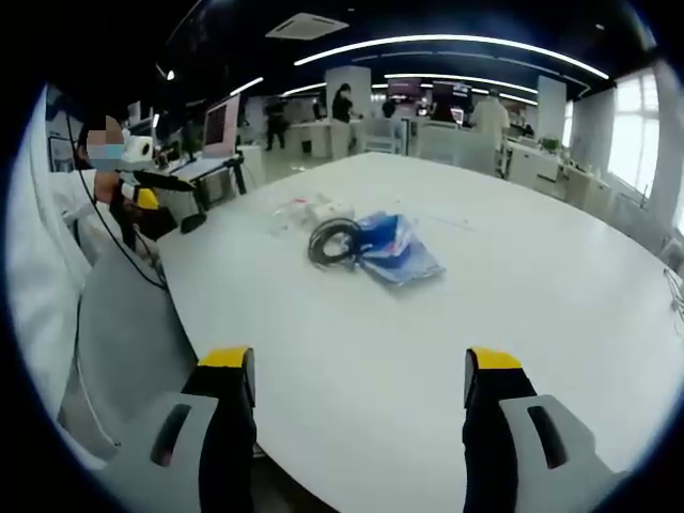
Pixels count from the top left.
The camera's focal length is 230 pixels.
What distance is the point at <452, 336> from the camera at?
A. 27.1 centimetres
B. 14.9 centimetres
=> A
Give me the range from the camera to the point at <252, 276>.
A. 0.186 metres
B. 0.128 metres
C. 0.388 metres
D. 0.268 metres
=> C
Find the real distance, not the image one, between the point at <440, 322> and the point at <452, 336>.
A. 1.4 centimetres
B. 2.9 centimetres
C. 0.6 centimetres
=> B
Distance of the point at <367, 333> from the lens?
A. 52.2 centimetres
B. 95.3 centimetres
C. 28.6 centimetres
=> C
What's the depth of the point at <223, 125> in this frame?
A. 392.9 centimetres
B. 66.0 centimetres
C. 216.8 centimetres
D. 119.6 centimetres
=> B
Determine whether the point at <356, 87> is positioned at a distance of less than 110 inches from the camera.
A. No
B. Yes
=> A
